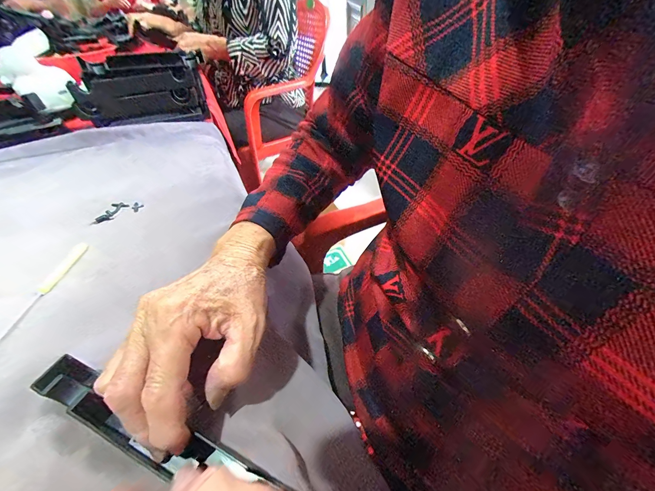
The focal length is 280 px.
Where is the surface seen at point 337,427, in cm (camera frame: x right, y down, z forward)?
(0.9, 15.1, 23.1)

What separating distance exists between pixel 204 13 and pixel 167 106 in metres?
0.537

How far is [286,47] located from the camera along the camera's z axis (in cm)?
79.0

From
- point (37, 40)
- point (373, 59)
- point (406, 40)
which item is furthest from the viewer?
point (37, 40)

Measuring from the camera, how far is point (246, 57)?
2.597 feet

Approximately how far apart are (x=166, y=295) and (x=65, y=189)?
387 mm

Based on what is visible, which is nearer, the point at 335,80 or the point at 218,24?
the point at 335,80

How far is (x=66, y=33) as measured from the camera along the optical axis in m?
1.071

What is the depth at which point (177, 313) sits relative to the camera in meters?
0.162

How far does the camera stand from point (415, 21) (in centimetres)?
17.9

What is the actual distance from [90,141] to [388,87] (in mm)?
510

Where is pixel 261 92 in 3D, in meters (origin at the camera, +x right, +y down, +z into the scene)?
(-0.195, -0.454, 0.830)

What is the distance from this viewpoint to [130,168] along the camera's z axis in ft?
1.462

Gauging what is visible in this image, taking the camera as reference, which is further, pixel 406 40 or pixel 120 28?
pixel 120 28

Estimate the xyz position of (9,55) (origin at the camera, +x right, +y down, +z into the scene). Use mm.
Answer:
(-611, -364, 536)

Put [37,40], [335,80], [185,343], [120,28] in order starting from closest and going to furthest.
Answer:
1. [185,343]
2. [335,80]
3. [37,40]
4. [120,28]

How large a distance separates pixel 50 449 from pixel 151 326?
0.110 meters

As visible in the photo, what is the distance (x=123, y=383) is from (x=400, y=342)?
179mm

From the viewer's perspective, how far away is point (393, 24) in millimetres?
189

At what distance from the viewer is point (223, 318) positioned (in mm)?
181

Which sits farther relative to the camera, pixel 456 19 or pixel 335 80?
pixel 335 80

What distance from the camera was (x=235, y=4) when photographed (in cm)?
75.1
